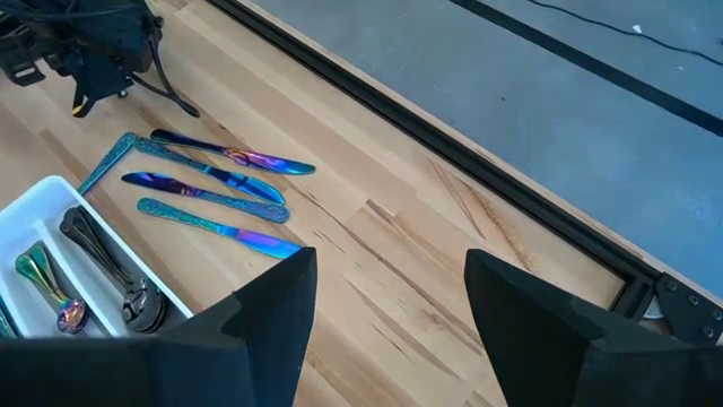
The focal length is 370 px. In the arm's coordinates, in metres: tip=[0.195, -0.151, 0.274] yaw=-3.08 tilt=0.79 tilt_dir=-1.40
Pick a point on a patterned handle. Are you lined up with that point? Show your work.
Patterned handle: at (267, 210)
Where the gripper would land if lowered vertically: (400, 337)
Error right in the picture ≈ -0.151 m
Error up in the picture ≈ 0.141 m
Picture right, in the arm's axes = (cos(yaw), sin(yaw)) = (cos(-3.08), sin(-3.08)) = (-0.998, -0.062)
Picture up, in the arm's axes = (-sin(yaw), cos(yaw)) = (0.062, -0.998)
Move = error right · picture right + error up · picture up = -0.151 · (-0.998, -0.062) + 0.141 · (0.062, -0.998) = (0.159, -0.131) m
Target = tip + move = (0.195, -0.151) + (0.159, -0.131) = (0.354, -0.282) m
Length of the move = √(0.159² + (-0.131)²) = 0.206 m
Lined up (within 0.02 m)? 0.206 ≥ 0.02, so no
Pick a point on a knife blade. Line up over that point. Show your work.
Knife blade: at (156, 181)
Where the gripper would land if lowered vertically: (400, 337)
Error right in the picture ≈ -0.297 m
Error up in the picture ≈ 0.184 m
Picture right, in the arm's axes = (cos(yaw), sin(yaw)) = (cos(-3.08), sin(-3.08)) = (-0.998, -0.062)
Picture up, in the arm's axes = (-sin(yaw), cos(yaw)) = (0.062, -0.998)
Move = error right · picture right + error up · picture up = -0.297 · (-0.998, -0.062) + 0.184 · (0.062, -0.998) = (0.308, -0.165) m
Target = tip + move = (0.195, -0.151) + (0.308, -0.165) = (0.503, -0.316) m
Length of the move = √(0.308² + (-0.165)²) = 0.349 m
Lined up before the move (within 0.02 m)? 0.349 ≥ 0.02, so no
